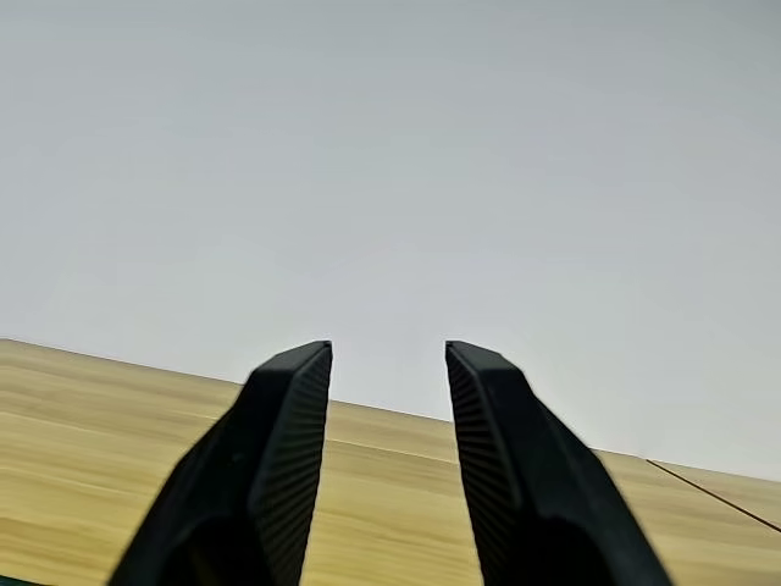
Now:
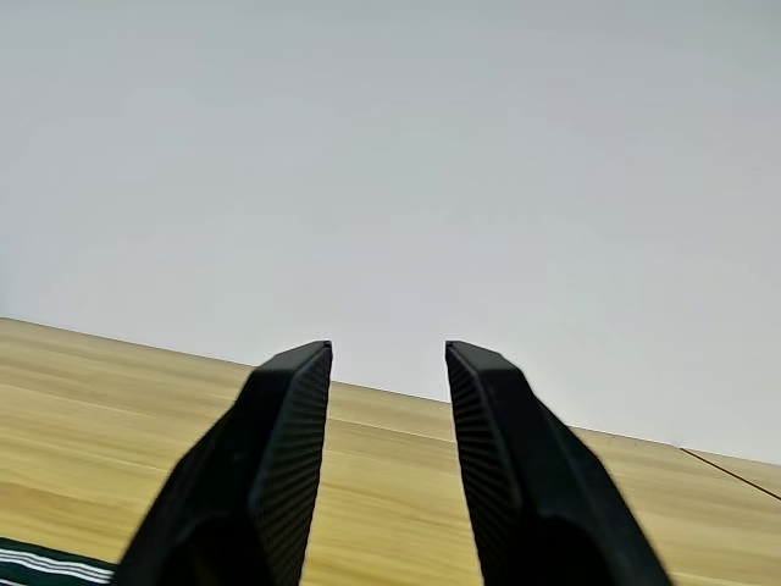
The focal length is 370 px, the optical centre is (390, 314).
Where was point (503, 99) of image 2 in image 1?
[472, 124]
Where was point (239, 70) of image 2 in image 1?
[214, 86]
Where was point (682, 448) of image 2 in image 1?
[647, 459]
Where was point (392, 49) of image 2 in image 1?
[365, 72]
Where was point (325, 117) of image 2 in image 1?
[299, 136]
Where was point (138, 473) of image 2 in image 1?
[102, 496]
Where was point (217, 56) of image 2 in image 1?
[192, 72]
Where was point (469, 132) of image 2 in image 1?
[440, 154]
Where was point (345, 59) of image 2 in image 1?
[320, 80]
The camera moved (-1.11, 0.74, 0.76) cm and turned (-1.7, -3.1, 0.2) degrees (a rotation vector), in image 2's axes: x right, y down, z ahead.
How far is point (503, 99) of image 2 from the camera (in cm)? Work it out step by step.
Match in image 1: (472, 124)
Lens distortion: small
With the camera's turn undone = (472, 124) rotated by (1.7, 3.1, -0.2) degrees = (494, 107)
Disparity in x = 494 − 503 = -9 px, too small to triangulate
Depth by eye ≈ 56.8 cm
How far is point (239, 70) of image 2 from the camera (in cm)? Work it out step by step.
Match in image 1: (214, 86)
Lens distortion: small
With the camera's turn undone = (214, 86) rotated by (1.7, 3.1, -0.2) degrees = (234, 77)
Disparity in y = 77 − 70 = 7 px, too small to triangulate
Depth by eye ≈ 58.9 cm
